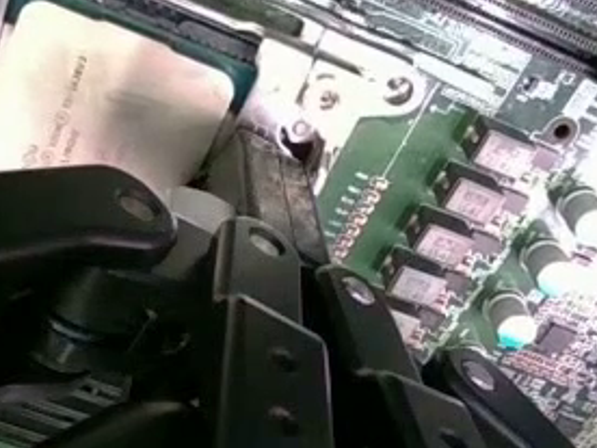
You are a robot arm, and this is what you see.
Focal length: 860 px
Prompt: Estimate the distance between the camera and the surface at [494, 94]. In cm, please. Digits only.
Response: 16.1

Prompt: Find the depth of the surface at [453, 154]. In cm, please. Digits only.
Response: 16.7

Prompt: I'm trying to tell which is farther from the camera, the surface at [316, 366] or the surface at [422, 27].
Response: surface at [422, 27]

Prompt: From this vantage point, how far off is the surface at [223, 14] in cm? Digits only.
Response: 14.5

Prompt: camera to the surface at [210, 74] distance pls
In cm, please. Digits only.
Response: 14.6

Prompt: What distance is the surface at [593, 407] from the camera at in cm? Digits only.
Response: 20.3

